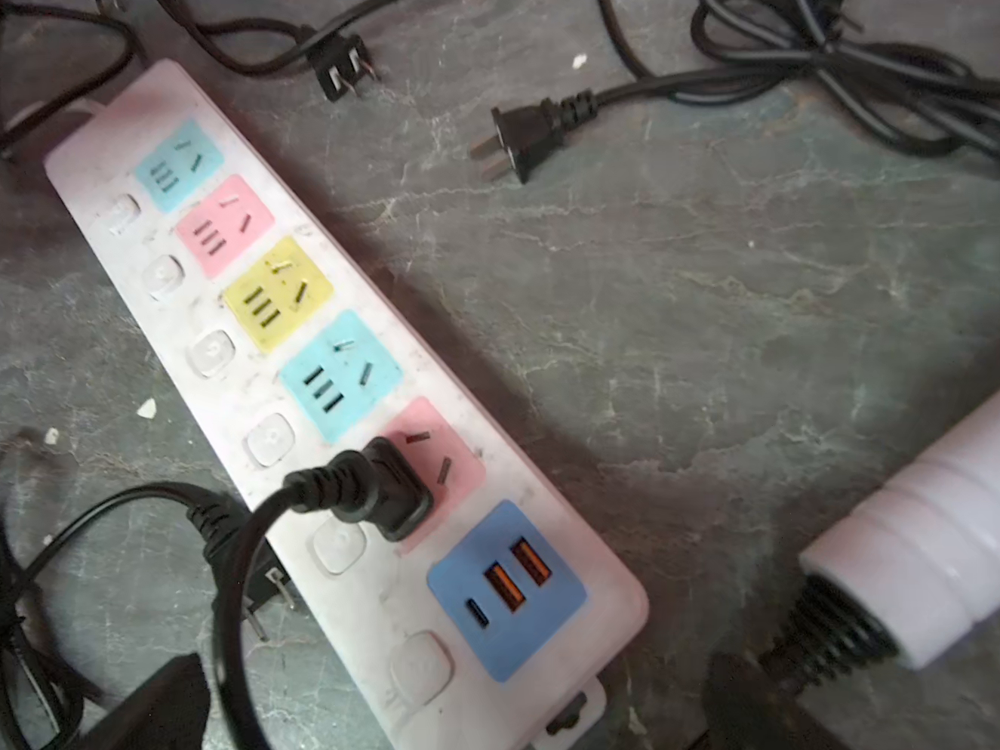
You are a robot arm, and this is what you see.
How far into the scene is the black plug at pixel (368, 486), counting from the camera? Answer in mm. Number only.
137
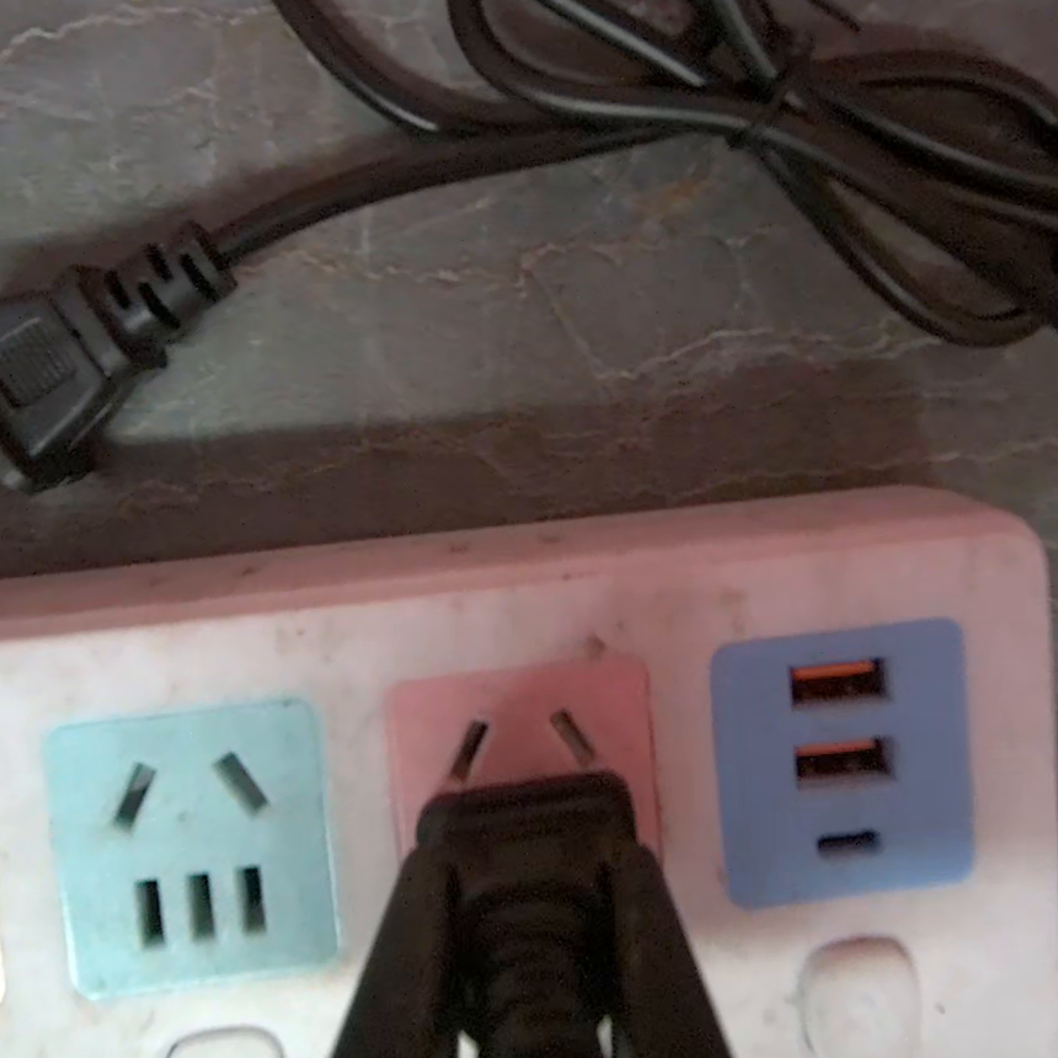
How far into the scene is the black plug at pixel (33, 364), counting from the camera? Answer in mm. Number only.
114
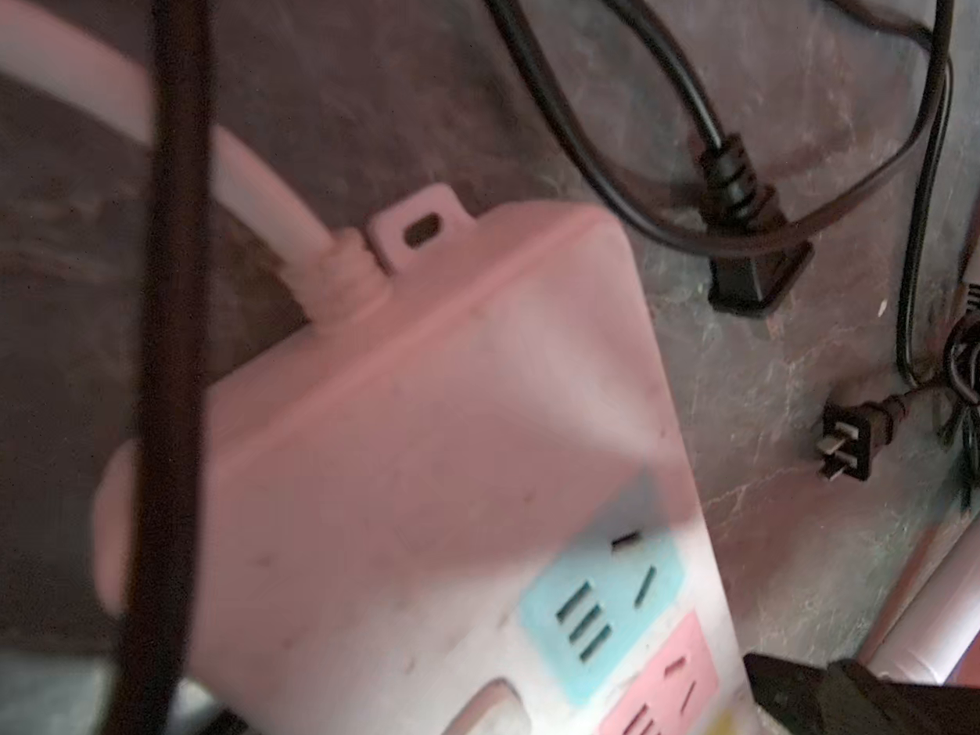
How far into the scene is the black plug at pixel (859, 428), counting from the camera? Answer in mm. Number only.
200
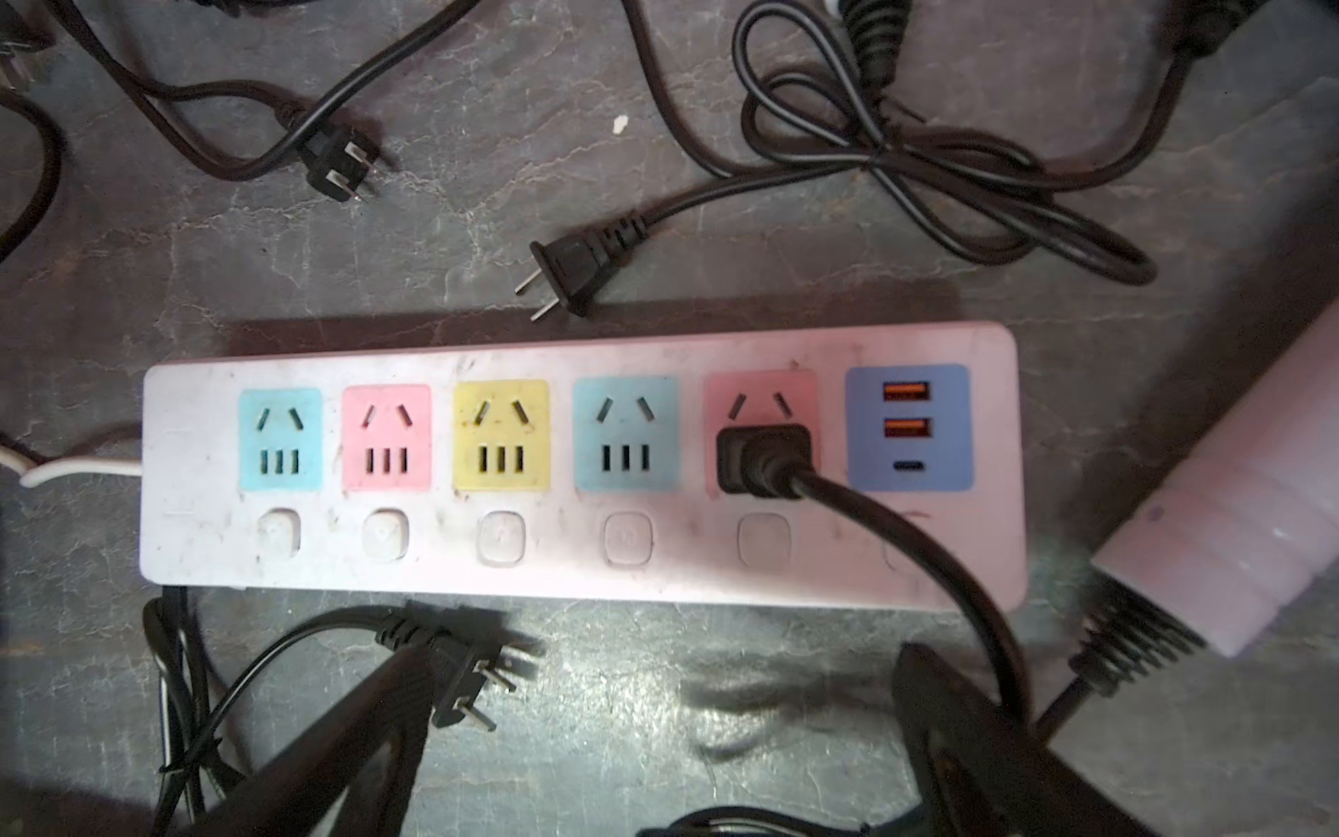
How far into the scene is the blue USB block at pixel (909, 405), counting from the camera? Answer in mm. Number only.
137
